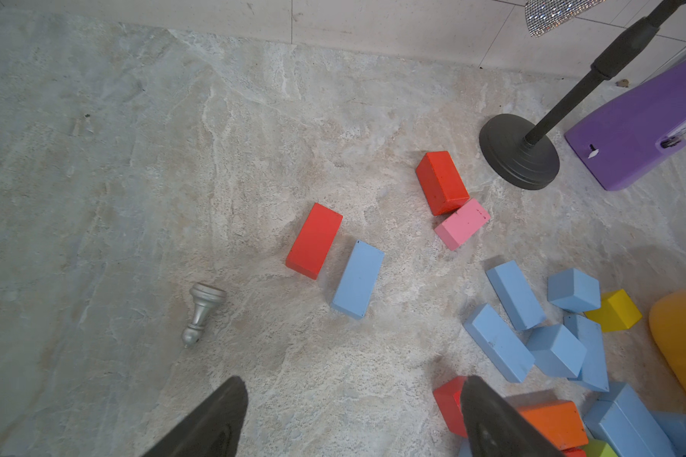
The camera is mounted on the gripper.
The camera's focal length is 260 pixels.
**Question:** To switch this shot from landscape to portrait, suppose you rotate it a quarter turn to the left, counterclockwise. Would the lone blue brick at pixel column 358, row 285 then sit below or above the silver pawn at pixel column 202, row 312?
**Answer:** above

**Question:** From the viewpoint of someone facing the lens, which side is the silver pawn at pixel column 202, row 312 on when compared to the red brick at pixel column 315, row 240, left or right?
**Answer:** right

